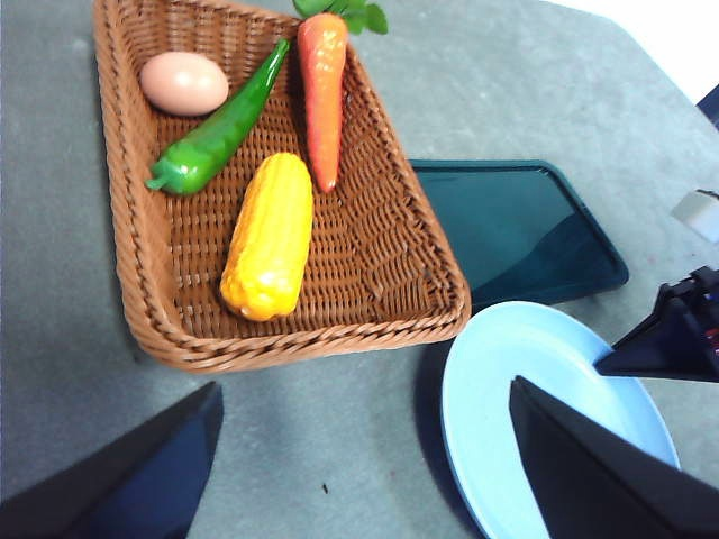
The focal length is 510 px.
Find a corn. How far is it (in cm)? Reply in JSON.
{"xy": [271, 236], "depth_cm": 29.6}
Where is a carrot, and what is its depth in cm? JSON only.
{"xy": [322, 94], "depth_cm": 40.0}
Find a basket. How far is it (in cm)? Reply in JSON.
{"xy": [146, 270], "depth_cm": 24.6}
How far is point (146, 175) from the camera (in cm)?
30.2
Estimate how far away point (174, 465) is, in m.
0.098
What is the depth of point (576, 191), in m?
0.591
